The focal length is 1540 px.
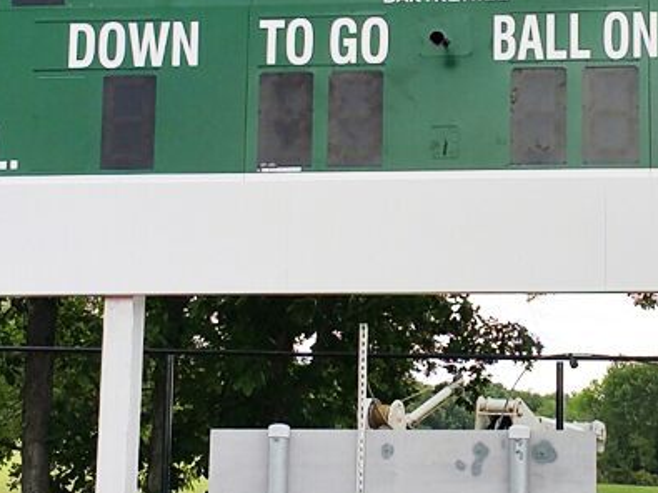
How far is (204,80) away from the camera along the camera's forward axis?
11.8m

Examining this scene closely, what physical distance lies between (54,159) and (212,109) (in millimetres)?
1316

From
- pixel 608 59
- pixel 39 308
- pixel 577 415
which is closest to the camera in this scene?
pixel 608 59

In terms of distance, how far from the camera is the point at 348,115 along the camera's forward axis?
11.6 m

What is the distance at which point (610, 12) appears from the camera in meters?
11.2

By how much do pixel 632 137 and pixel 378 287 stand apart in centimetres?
218

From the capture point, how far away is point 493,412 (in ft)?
41.2

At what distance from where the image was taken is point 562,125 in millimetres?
11209

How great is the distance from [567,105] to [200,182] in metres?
2.83

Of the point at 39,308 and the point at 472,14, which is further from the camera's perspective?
the point at 39,308

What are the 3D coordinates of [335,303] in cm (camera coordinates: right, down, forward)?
(9, 68, 1832)

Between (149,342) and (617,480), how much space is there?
13843mm

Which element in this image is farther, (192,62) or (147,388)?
(147,388)

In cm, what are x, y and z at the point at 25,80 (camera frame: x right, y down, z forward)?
(-235, -130, 1220)

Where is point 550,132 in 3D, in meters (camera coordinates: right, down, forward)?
(1.63, -0.84, 11.21)

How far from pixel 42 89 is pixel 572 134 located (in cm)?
414

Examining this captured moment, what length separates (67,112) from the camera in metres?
12.1

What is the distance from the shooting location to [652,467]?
29161 millimetres

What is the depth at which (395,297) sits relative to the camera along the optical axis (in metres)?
18.4

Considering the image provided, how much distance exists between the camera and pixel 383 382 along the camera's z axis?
18.2 metres

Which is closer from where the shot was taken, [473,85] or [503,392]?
[473,85]

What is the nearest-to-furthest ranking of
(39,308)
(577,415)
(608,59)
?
(608,59)
(39,308)
(577,415)

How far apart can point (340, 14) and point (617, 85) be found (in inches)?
85.9
